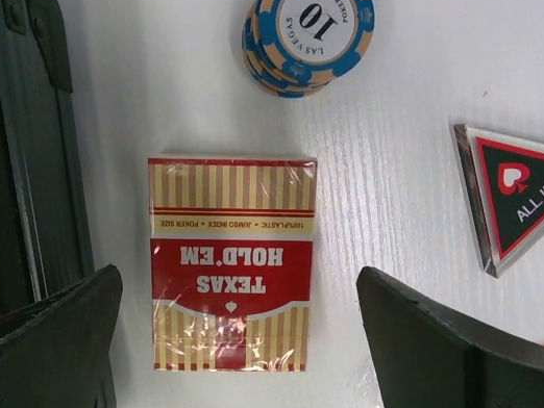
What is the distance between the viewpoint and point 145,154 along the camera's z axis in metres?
0.172

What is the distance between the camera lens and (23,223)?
0.410ft

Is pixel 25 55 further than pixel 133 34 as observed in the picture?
No

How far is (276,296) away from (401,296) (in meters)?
0.063

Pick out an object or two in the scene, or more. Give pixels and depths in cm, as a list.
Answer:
- red card box (231,261): 16.2 cm
- red triangle (526,192): 18.2 cm

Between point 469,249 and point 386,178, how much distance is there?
5.2 centimetres

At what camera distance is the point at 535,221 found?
18.5 cm

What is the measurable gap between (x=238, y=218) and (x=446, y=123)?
9.9 cm

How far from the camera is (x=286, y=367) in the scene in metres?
0.172

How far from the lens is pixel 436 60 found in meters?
0.175

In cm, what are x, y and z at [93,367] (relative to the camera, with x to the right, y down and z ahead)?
(-5.3, 4.9, 11.6)

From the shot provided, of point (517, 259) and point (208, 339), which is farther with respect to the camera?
point (517, 259)

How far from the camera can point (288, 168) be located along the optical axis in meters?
0.158

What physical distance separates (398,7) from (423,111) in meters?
0.043

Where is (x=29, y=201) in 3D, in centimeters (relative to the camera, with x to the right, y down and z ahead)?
(-7.8, -0.1, 12.7)

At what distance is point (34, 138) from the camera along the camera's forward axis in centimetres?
13.4

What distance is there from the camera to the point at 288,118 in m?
0.175

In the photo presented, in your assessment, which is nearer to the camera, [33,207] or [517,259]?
[33,207]
